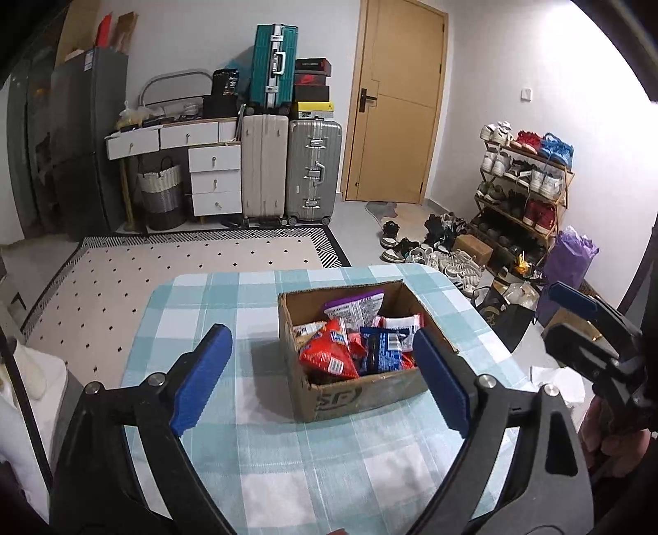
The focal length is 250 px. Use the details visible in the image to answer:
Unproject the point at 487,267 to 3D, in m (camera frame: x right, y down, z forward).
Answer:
(1.139, 0.065, 1.482)

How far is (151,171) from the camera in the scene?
54.78 inches

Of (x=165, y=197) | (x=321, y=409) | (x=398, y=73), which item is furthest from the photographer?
(x=398, y=73)

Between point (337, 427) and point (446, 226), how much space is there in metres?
1.796

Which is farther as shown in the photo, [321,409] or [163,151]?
[163,151]

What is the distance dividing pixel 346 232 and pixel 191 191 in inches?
46.23

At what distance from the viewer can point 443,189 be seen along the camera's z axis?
2.298m

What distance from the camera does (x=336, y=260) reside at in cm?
145.2

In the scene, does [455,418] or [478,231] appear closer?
[455,418]

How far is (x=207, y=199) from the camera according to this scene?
1562 mm

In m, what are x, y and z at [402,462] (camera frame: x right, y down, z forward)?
(0.103, 0.265, 0.235)

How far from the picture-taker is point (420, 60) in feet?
5.616

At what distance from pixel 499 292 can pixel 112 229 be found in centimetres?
247.9

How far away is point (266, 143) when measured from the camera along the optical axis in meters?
1.447

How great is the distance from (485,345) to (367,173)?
82.12 inches

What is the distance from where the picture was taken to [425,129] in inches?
83.58

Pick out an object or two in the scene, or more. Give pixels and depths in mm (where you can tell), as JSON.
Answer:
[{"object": "open cardboard box", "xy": [353, 397], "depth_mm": 260}, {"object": "shoe rack", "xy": [522, 185], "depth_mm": 1119}, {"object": "dotted rug", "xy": [185, 271]}, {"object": "closed wooden door", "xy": [394, 103], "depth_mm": 1921}]

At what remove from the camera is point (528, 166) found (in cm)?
112.4
